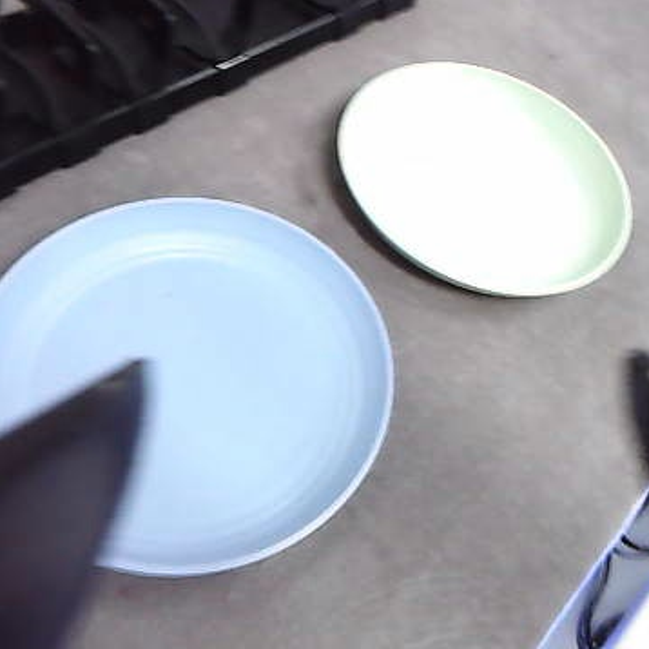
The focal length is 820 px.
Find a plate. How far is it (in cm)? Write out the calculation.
Pixel: (256, 327)
Endpoints: (43, 241), (330, 516)
Span in pixels = √((330 - 43)² + (516 - 241)²) = 397 px
True span ≈ 19.8 cm
Depth = focal length × true span / span in pixels = 820 × 19.8 / 397 = 40.9 cm
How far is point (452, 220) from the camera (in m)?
0.534
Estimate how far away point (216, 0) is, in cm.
58.3
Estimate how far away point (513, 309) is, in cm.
50.3
